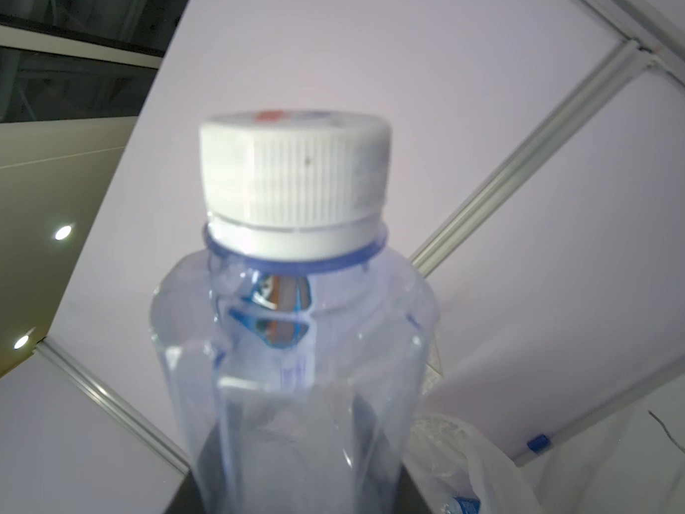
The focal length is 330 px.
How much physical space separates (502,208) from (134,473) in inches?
38.47

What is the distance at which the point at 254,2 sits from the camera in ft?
1.567

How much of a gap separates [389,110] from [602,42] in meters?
0.274

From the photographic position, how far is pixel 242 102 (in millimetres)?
535

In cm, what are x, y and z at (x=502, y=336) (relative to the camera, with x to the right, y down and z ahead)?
(27.8, 12.9, 65.7)

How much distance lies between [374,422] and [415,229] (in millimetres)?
532

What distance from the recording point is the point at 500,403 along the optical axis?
71.0 centimetres

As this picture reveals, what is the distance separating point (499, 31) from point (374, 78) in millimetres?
172

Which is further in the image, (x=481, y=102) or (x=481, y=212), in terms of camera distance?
(x=481, y=212)

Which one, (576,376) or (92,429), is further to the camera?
(92,429)

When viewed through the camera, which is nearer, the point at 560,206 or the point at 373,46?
the point at 373,46

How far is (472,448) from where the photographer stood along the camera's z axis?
1.386 feet

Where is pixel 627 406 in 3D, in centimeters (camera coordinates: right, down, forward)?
(44.7, 22.0, 62.9)

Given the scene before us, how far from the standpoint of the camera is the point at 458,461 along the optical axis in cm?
51.8

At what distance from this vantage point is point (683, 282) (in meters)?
0.589

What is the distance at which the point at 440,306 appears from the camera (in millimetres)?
648

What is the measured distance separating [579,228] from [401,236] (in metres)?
0.262

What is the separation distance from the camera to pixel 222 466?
73 mm

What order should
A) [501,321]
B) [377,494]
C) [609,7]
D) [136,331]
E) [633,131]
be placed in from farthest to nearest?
[136,331], [501,321], [633,131], [609,7], [377,494]

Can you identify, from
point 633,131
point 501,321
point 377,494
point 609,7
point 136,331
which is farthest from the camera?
point 136,331

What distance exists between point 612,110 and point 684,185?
0.143 meters

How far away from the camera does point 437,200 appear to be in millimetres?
569

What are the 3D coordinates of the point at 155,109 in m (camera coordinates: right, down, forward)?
(-0.340, -0.252, 0.550)
